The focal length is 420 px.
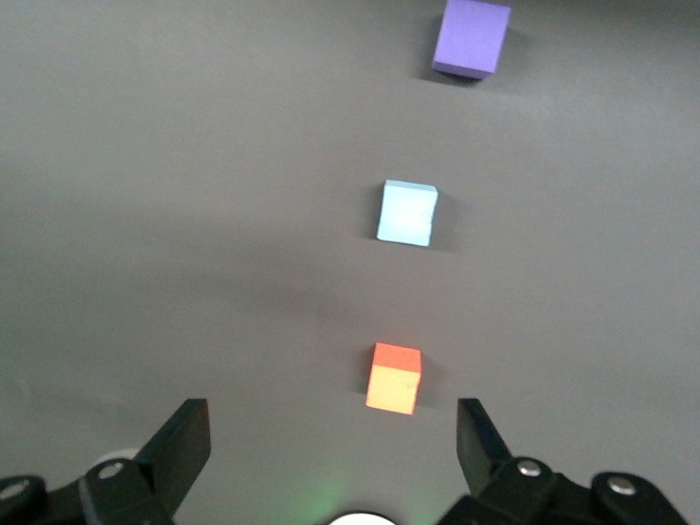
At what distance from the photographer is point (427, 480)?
64.3cm

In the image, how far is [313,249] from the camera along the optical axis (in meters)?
0.563

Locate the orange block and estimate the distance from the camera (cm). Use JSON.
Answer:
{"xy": [394, 381], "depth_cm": 53.7}

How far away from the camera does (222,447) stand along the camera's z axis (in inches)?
26.47

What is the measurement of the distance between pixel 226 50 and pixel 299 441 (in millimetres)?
554

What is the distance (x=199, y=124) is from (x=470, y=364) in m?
0.479

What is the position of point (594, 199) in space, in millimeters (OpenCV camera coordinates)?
(288, -77, 502)

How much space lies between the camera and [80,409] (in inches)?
27.00

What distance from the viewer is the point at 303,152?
1.736 feet

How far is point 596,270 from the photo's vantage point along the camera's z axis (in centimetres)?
52.5

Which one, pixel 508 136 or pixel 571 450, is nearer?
pixel 508 136

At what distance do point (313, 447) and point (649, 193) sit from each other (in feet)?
1.878

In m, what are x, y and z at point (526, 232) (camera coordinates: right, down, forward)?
(0.215, -0.039, 0.522)

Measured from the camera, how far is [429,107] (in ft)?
1.630

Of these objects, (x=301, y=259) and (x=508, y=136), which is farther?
(x=301, y=259)

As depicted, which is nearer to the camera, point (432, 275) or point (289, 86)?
point (289, 86)

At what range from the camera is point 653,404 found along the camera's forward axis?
564 millimetres

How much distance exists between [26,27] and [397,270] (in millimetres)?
559
